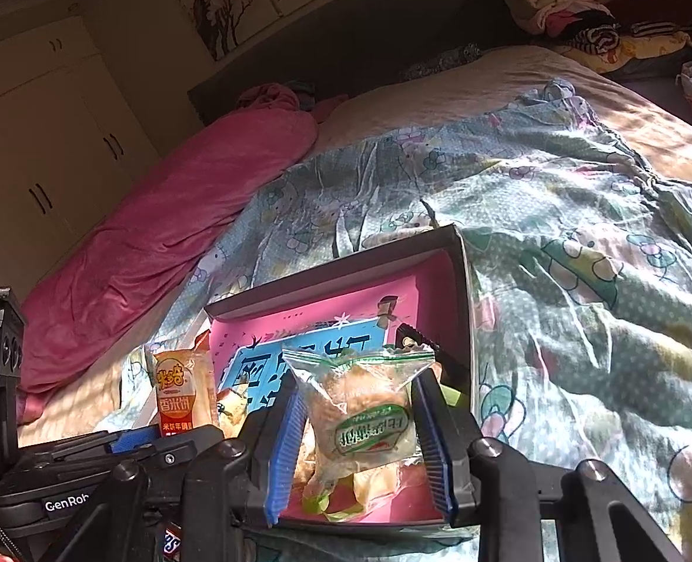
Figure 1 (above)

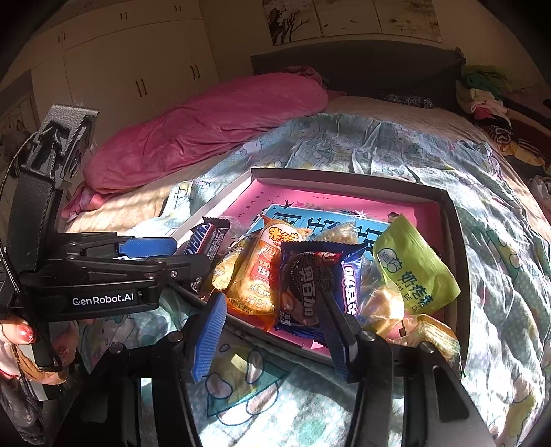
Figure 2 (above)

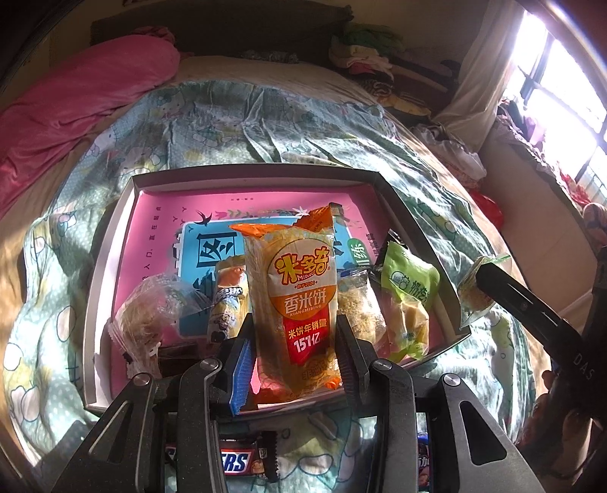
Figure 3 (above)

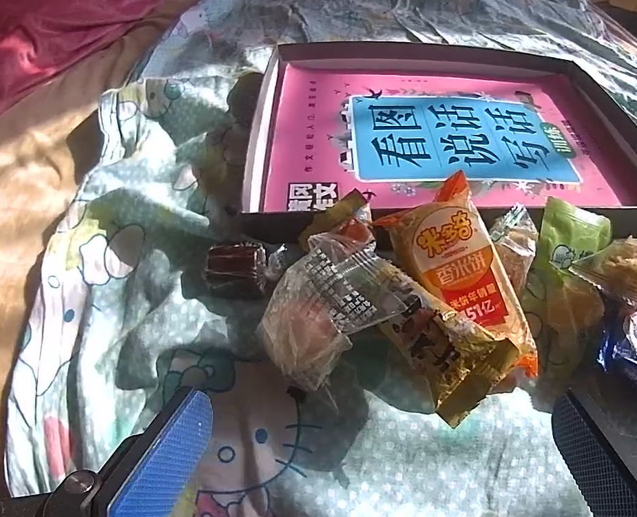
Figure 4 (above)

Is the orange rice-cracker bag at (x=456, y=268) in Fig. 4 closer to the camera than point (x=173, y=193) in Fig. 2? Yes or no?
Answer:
Yes.
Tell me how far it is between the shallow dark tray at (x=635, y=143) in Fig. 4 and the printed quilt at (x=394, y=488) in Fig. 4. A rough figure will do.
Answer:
32cm.
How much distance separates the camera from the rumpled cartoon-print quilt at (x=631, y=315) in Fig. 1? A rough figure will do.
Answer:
16cm.
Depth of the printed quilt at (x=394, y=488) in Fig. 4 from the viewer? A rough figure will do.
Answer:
16cm.
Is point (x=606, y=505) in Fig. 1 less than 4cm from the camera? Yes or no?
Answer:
No.
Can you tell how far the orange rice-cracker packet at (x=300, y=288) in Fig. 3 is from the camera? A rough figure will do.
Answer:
10cm.
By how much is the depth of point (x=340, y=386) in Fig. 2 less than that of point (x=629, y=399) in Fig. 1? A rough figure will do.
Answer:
3cm.
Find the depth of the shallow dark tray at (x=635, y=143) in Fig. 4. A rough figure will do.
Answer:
27cm.
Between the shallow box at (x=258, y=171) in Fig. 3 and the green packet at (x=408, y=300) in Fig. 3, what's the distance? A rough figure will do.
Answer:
20cm.
